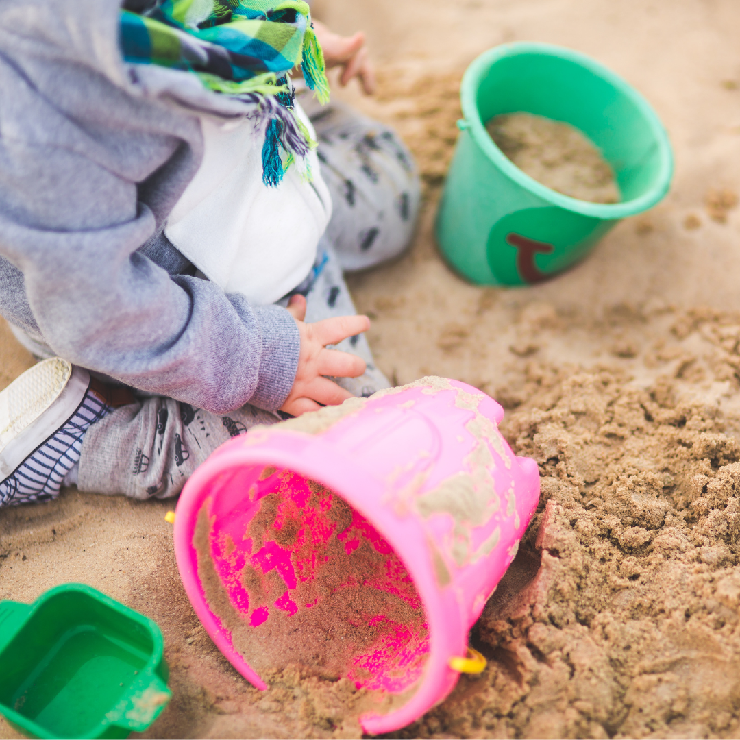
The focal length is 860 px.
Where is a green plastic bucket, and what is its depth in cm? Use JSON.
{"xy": [516, 203], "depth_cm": 61.9}
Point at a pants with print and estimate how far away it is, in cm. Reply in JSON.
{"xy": [347, 243], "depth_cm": 67.2}
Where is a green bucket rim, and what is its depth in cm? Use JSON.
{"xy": [533, 183], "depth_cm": 59.6}
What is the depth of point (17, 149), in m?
0.421
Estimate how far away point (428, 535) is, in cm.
42.6
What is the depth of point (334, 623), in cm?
51.5
